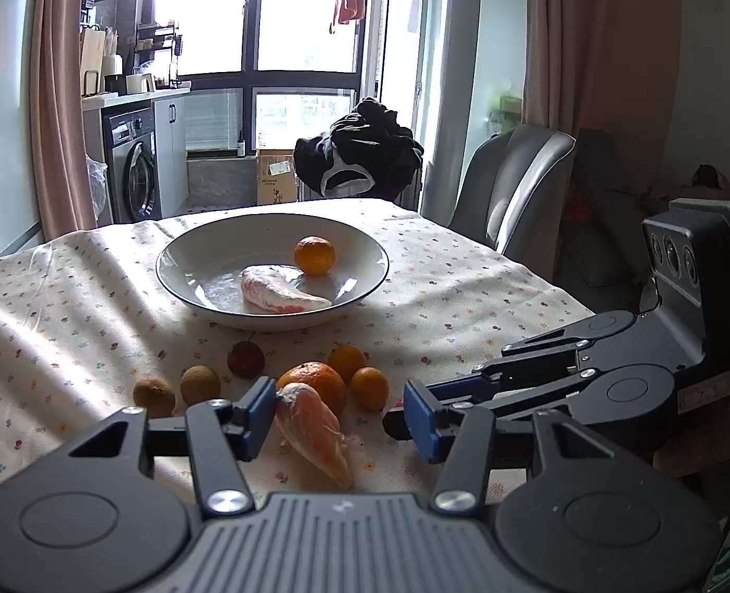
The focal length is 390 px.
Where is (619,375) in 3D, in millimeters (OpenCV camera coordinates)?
(111, 34, 140)

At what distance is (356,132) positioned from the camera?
1236 millimetres

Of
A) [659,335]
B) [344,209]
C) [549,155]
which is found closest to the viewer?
[659,335]

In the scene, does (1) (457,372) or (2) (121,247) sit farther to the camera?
(2) (121,247)

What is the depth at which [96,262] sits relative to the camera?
1.187ft

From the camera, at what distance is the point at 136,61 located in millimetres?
2025

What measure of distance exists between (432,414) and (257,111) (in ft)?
9.689

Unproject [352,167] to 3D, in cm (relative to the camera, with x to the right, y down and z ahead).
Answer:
(-4.0, -43.5, 126.5)

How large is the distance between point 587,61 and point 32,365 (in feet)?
5.442

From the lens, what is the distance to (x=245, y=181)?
263.4 centimetres

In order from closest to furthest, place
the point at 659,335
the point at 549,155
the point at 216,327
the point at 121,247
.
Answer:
the point at 659,335 < the point at 216,327 < the point at 121,247 < the point at 549,155

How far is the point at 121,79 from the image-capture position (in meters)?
1.458

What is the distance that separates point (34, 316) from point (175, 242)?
0.541ft

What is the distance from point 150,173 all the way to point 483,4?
1.769 meters

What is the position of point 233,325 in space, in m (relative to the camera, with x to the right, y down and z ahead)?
(-0.095, 0.021, 0.271)

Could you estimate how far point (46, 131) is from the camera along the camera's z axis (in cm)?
78.8

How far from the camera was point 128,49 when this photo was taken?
1.947 m

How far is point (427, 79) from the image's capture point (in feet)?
4.780

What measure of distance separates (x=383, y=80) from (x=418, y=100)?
0.689 meters

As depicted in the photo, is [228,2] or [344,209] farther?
[228,2]

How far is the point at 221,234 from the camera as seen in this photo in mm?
386

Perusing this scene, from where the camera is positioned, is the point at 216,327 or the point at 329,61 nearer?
the point at 216,327

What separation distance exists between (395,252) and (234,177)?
2512 mm
